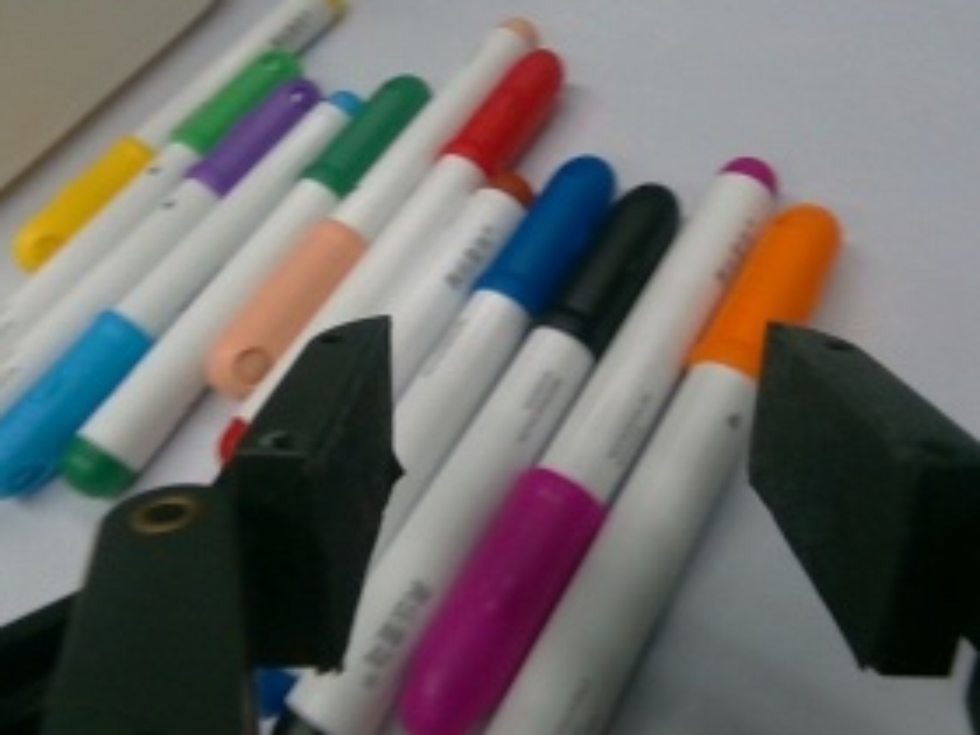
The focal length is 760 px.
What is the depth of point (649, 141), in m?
0.204
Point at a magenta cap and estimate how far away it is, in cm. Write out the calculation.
Position in the image: (498, 607)
Edges: (455, 587), (537, 634)
Size in pixels = √((537 - 455)² + (634 - 587)²) = 95 px
Physical size ≈ 1.6 cm
Distance = focal length × physical size / size in pixels = 760 × 1.6 / 95 = 12.8 cm
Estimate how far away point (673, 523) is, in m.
0.135
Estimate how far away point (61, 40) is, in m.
0.233
